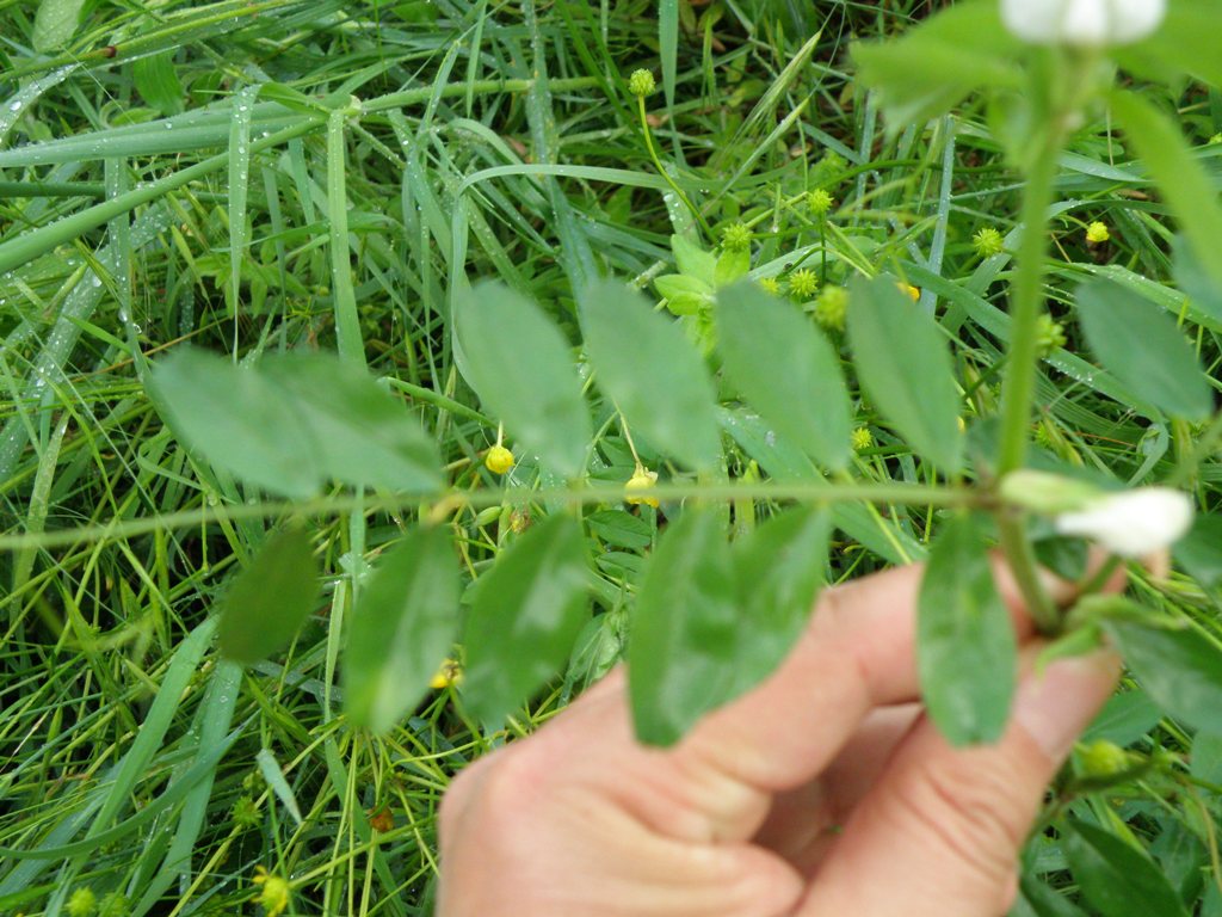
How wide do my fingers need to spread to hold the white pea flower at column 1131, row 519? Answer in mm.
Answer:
8
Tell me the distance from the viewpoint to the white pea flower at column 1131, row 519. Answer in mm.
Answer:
210
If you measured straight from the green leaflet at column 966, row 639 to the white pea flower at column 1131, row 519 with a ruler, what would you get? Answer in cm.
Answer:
3.5
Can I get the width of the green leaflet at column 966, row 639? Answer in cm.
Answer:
1.3
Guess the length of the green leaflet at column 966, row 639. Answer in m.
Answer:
0.031
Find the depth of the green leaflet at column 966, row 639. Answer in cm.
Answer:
23.6
